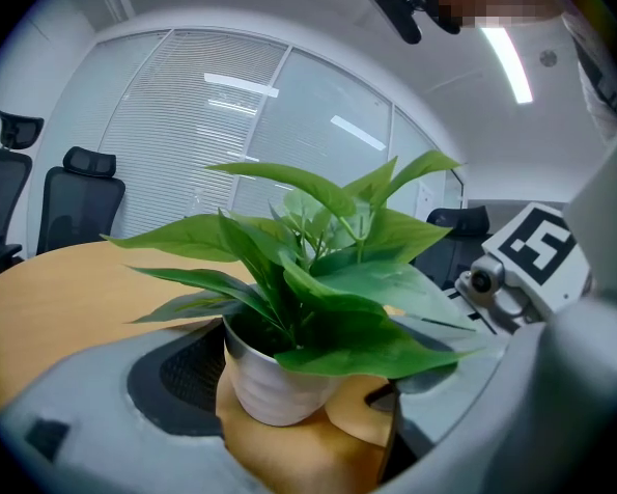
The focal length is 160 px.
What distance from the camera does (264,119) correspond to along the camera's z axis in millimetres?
825

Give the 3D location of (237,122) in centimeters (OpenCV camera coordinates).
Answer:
(-43.8, -77.5, 77.2)

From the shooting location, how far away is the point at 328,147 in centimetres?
100.7

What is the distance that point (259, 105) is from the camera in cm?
79.2

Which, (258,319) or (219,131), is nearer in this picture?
(258,319)

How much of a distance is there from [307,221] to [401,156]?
174.7 centimetres

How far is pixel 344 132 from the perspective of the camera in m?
1.04

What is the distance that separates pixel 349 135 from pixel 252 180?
838 millimetres

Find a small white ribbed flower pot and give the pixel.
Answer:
[274,381]

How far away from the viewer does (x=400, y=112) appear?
124.6 centimetres

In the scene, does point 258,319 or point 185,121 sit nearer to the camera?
point 258,319

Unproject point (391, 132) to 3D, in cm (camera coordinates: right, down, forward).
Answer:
(80.7, -110.4, 120.9)

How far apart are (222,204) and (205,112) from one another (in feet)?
2.06

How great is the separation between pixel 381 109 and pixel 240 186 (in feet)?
4.93

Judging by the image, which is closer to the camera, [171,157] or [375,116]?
[171,157]

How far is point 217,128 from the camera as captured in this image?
2.409 feet

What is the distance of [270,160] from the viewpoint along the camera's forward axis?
34.78 inches

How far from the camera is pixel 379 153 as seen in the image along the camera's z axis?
118.2cm
